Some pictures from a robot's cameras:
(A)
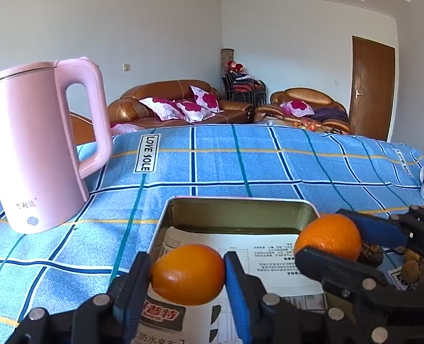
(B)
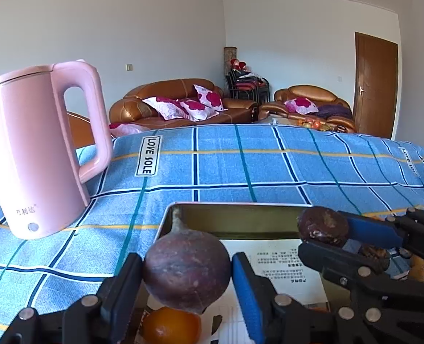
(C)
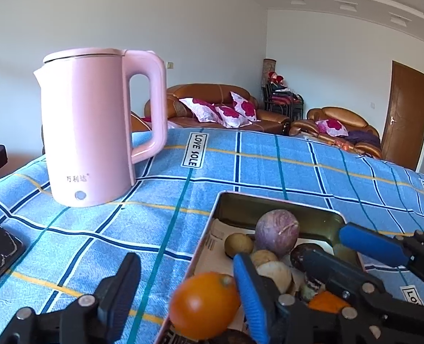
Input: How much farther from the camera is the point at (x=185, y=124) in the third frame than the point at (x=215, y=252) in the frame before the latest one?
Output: 198.2 cm.
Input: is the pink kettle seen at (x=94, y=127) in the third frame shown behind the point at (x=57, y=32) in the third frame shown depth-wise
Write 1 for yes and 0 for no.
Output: 0
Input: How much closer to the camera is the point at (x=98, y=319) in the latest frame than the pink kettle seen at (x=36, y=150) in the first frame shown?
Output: 14.1 cm.
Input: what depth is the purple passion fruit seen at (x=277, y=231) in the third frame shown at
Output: 19.5 cm.
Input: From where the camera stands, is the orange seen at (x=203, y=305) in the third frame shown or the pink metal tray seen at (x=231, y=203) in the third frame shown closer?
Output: The orange.
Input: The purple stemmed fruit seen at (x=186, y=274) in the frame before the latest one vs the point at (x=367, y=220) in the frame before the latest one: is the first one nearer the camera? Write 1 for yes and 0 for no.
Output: 1
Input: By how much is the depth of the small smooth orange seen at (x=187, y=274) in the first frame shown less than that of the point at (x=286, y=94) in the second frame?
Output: 346.4 cm.
